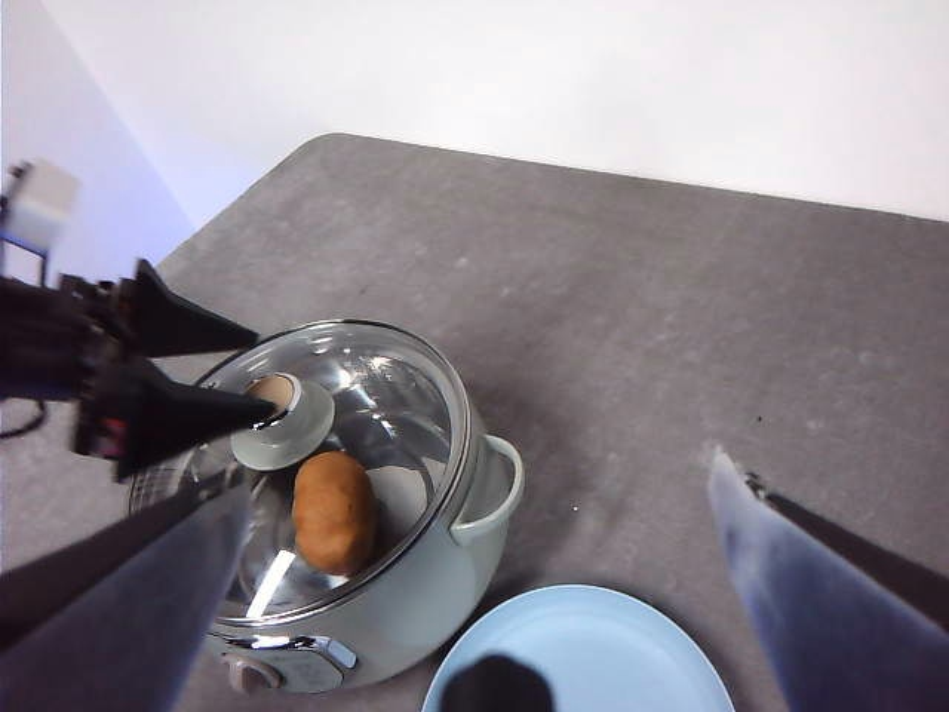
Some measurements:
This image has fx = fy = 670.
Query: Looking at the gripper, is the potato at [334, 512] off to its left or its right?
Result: Confirmed: left.
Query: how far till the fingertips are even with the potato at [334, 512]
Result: Approximately 27.9cm.
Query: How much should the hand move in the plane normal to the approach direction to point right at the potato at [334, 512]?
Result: The gripper should go 10.5cm left and 19.9cm down.
